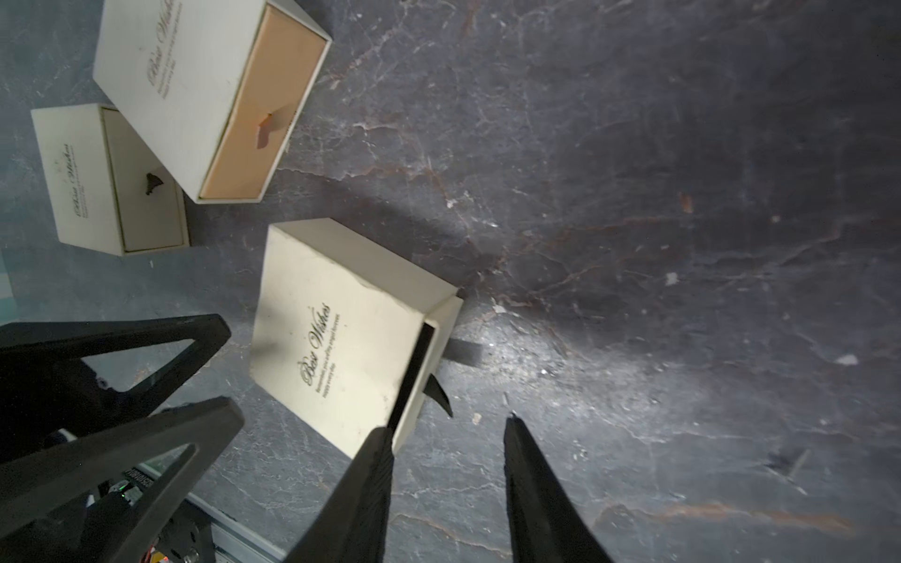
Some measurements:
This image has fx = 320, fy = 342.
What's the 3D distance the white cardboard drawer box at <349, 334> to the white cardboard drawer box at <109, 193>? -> 17.4 cm
